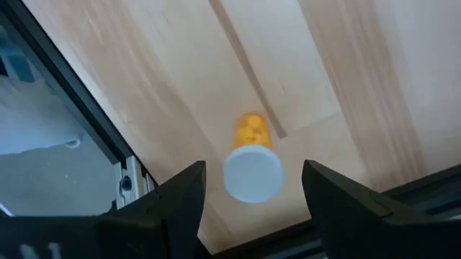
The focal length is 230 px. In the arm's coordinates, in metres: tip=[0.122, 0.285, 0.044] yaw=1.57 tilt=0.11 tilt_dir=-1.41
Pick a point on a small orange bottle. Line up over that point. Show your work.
Small orange bottle: pixel (251, 162)
Going straight down, the gripper lands at: (255, 170)
Error right in the image: about -0.002 m
Error up in the image: about 0.010 m
Image right, in the arm's axes = (cos(yaw), sin(yaw)) = (cos(1.57), sin(1.57)) = (0.001, 1.000)
Image up, in the arm's axes = (-sin(yaw), cos(yaw)) = (-1.000, 0.001)
Move = error right * image right + error up * image up = -0.002 * (0.001, 1.000) + 0.010 * (-1.000, 0.001) = (-0.010, -0.002) m
Goal = tip + move = (0.122, 0.285) + (-0.010, -0.002) = (0.112, 0.283) m
Length of the move = sqrt((-0.010)^2 + (-0.002)^2) = 0.010 m
Lined up before moving (within 0.02 m)? 0.010 < 0.02, so yes
